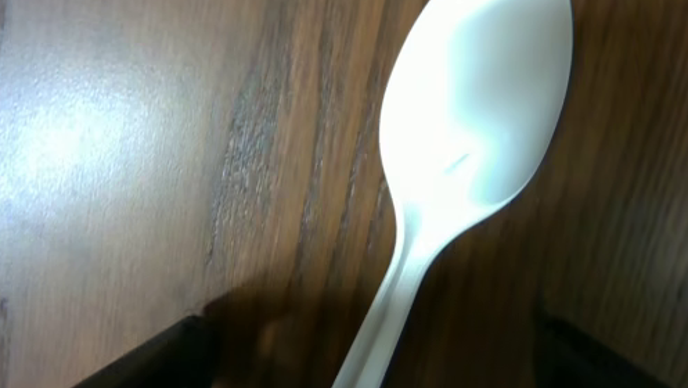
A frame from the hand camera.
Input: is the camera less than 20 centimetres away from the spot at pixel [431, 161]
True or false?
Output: True.
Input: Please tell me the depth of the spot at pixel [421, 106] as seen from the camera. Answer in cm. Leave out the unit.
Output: 9.1
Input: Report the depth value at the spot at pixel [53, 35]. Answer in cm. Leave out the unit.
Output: 8.7
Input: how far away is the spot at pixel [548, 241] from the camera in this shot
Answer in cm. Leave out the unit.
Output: 10.3
